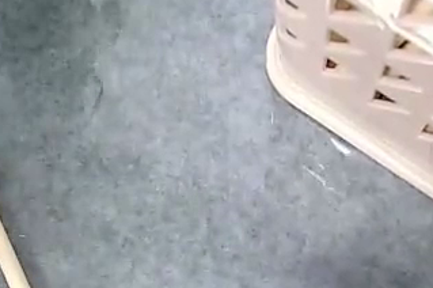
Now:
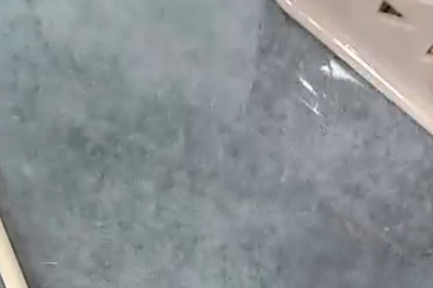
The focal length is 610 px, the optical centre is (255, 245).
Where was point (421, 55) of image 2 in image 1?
[417, 133]
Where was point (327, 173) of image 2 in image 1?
[343, 246]
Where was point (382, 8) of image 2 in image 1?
[376, 97]
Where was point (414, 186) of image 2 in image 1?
[428, 253]
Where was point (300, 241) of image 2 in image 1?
out of view
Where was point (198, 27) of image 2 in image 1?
[213, 124]
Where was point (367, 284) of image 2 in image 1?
out of view
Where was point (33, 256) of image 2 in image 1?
out of view
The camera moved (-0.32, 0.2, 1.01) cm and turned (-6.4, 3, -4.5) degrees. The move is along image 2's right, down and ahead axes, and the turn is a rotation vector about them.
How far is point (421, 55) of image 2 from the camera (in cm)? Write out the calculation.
Same point in image 1: (417, 133)
Lens distortion: small
With the camera's turn undone = (417, 133) rotated by (6.4, -3, 4.5) degrees = (398, 75)
Parallax in x = 398 − 421 = -23 px
Pixels from centre = 398 − 255 = 143 px
Depth = (focal length × move right − pixels from centre × move ahead) / parallax = (610 × (-0.32) − 143 × 1.01) / (-23) = (-195.2 − 144.43) / (-23) = -339.63 / (-23) = 14.8 cm
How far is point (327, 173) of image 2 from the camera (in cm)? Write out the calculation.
Same point in image 1: (343, 246)
Lens distortion: small
With the camera's turn undone = (343, 246) rotated by (6.4, -3, 4.5) degrees = (313, 184)
Parallax in x = 313 − 327 = -14 px
Pixels from centre = 313 − 255 = 58 px
Depth = (focal length × move right − pixels from centre × move ahead) / parallax = (610 × (-0.32) − 58 × 1.01) / (-14) = (-195.2 − 58.58) / (-14) = -253.78 / (-14) = 18.1 cm
